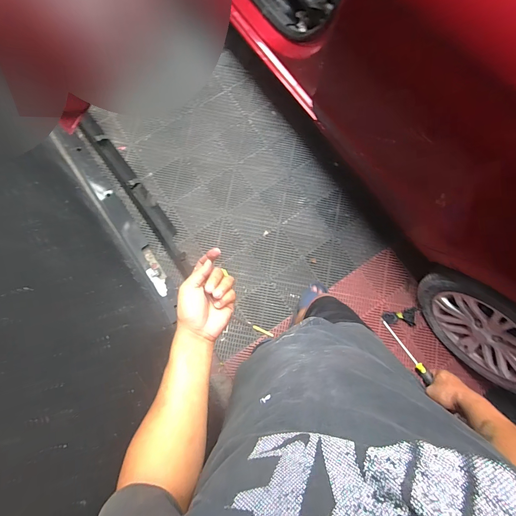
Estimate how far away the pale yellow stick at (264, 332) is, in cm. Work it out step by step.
Endpoints: (252, 326), (273, 336)
Real span ≈ 11.3 cm
Span in the image = sqrt((273 - 252)^2 + (336 - 326)^2) = 23 px
Focal length ≈ 290 px
Depth = focal length * real span / span in the image = 290 * 11.3 / 23 = 142.5 cm
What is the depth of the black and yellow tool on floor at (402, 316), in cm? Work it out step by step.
Endpoints: (382, 314), (415, 317)
Real span ≈ 16.3 cm
Span in the image = sqrt((415 - 382)^2 + (317 - 314)^2) = 33 px
Depth = focal length * real span / span in the image = 290 * 16.3 / 33 = 143.2 cm
